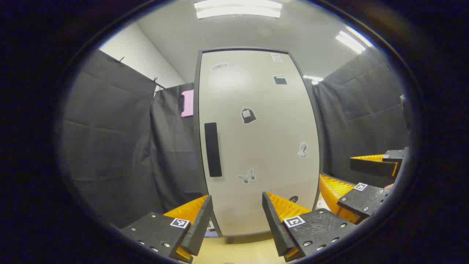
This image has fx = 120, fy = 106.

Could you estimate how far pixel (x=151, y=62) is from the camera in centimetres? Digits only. 138.7
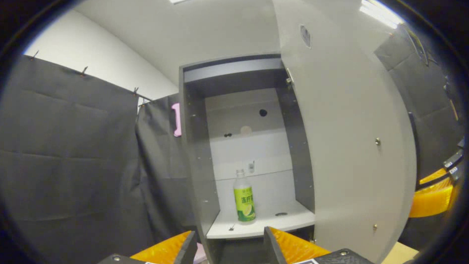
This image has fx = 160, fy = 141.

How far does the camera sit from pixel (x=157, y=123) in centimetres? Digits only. 124.7
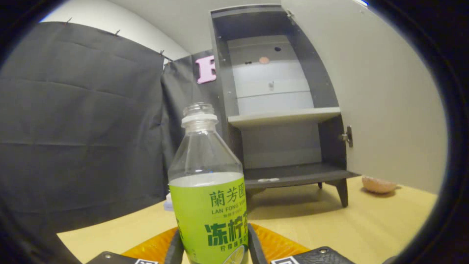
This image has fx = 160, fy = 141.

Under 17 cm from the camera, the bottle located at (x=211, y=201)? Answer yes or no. Yes
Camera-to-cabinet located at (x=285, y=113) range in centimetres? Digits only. 44.9
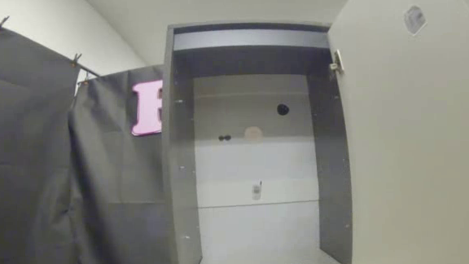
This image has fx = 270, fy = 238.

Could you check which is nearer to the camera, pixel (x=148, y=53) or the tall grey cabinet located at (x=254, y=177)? tall grey cabinet located at (x=254, y=177)
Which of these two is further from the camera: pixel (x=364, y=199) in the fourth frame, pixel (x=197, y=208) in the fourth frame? pixel (x=197, y=208) in the fourth frame
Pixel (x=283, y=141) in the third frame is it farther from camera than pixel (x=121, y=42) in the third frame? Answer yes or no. No
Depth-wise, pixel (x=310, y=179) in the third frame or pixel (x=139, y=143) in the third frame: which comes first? pixel (x=310, y=179) in the third frame
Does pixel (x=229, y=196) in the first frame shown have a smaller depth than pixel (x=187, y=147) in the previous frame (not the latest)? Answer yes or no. No
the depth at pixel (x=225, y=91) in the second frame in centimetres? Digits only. 77.8
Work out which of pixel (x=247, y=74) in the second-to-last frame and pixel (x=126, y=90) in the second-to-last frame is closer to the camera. pixel (x=247, y=74) in the second-to-last frame
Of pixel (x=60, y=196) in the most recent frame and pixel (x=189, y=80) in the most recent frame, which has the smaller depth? pixel (x=189, y=80) in the most recent frame
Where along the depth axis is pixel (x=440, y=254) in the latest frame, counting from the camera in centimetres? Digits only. 22.6
